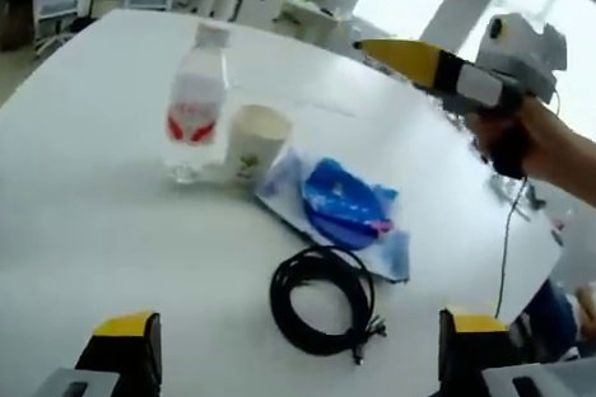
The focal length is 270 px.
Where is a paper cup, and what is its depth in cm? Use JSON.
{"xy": [260, 129], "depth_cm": 29.1}
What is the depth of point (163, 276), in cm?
21.6
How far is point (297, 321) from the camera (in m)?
0.227
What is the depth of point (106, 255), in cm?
20.2
